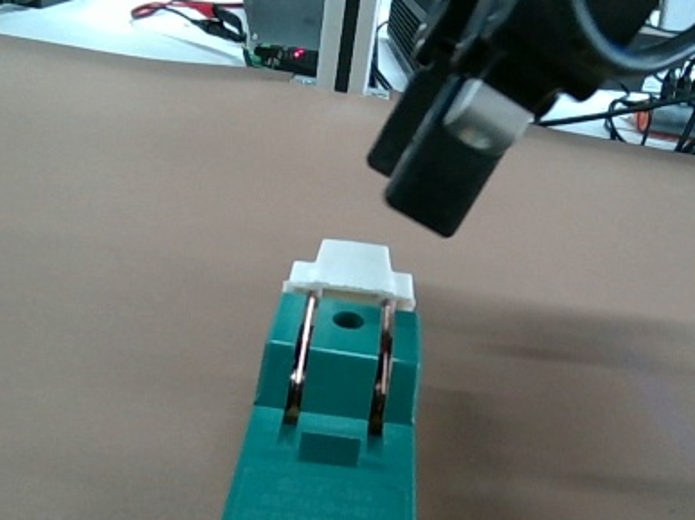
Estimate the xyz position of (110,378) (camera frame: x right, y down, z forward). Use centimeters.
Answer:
(-7.6, 3.8, 22.5)

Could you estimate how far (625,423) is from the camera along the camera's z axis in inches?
9.44

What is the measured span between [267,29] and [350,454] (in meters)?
0.58

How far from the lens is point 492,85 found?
0.17 metres

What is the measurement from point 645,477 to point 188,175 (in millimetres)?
271

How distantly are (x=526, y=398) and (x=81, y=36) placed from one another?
52.4 cm

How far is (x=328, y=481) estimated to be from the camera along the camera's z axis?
156 millimetres

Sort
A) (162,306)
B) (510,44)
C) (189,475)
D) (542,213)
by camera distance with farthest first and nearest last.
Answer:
(542,213), (162,306), (189,475), (510,44)

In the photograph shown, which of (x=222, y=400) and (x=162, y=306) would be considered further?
(x=162, y=306)

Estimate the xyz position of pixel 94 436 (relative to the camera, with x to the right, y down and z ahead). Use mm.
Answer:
(-73, 51, 202)

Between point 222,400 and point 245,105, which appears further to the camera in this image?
point 245,105

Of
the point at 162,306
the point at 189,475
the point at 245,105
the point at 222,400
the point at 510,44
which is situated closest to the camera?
the point at 510,44

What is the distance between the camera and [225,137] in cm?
44.0

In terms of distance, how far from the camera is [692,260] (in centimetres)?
37.9

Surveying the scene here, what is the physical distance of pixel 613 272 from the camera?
350mm

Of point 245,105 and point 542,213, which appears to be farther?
point 245,105

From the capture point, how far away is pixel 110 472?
190 millimetres

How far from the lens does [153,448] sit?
0.20m

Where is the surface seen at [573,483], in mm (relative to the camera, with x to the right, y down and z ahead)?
(71, 70, 209)

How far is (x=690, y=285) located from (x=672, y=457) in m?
0.15

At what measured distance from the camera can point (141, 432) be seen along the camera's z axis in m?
0.20

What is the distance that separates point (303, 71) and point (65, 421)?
45.7 cm

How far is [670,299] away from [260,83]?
1.147 feet
